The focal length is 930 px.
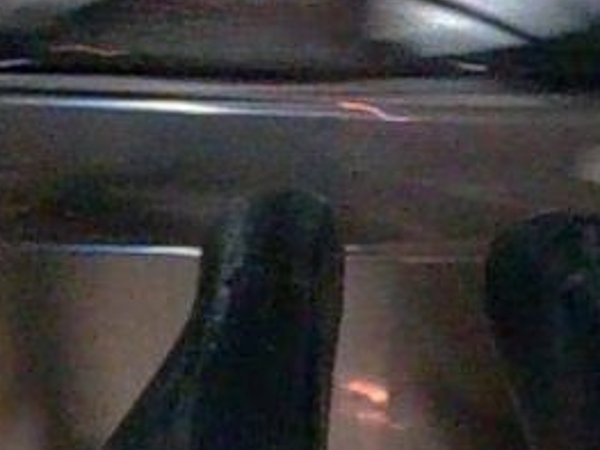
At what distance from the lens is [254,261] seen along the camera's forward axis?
3.37 inches

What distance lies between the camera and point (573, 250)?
87mm

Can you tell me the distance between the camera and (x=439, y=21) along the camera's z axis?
74.1 centimetres

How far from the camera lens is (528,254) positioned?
91 mm

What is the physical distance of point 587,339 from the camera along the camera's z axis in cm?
7.7

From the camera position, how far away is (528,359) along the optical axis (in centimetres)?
8.6

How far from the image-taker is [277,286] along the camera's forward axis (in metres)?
0.08

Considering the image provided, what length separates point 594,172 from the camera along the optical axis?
0.26 meters

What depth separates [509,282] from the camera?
93mm
